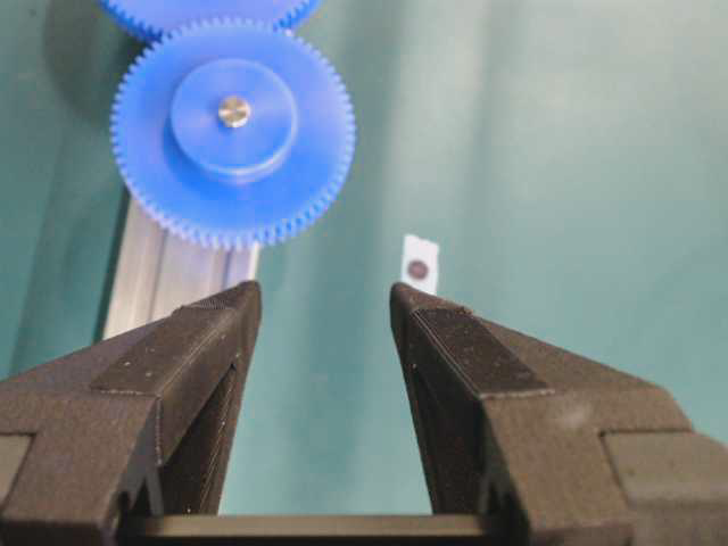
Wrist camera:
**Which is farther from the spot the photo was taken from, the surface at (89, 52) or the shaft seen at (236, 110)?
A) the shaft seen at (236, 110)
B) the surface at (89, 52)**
B)

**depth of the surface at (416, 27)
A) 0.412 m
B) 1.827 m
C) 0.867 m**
A)

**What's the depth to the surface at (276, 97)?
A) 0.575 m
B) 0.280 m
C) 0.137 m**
B)

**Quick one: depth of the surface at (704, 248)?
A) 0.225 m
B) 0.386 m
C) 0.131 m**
B)

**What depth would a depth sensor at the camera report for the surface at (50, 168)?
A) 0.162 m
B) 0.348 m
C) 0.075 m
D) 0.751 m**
B)

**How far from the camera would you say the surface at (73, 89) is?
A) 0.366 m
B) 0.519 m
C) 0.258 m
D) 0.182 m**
A)

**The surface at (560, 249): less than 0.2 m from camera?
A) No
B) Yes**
A)

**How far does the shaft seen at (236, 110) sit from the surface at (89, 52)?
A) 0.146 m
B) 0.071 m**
A)

